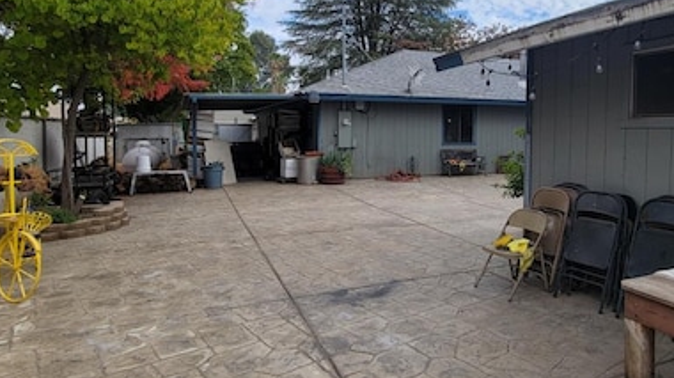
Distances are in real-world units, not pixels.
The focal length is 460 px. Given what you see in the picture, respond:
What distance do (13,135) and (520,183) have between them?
768cm

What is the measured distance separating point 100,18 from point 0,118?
81.7 inches

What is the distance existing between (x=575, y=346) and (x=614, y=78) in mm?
2384

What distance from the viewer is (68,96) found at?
24.7 feet

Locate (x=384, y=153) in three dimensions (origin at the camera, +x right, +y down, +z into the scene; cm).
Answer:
(141, -104, 1301)

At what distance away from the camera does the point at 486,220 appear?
7.06m

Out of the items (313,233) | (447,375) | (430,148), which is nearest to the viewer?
(447,375)

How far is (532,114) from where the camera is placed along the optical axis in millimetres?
4724

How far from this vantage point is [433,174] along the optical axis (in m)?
13.4

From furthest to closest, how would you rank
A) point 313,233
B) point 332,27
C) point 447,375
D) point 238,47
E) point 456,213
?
point 332,27 → point 238,47 → point 456,213 → point 313,233 → point 447,375

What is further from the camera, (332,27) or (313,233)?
(332,27)

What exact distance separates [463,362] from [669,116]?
2591 mm

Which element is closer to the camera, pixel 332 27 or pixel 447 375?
pixel 447 375

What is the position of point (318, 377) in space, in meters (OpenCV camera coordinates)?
(-0.08, 1.07, 2.79)

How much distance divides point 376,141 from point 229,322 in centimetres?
977

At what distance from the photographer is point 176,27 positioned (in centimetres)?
575

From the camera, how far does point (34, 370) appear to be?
3.04 meters

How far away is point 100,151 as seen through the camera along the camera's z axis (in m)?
13.6

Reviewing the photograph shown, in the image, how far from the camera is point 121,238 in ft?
21.2

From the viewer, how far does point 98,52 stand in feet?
20.9

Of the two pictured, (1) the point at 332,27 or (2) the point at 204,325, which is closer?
(2) the point at 204,325

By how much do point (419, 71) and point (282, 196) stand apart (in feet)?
18.7

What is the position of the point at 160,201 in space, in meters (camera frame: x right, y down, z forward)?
(-3.44, 0.20, 9.78)
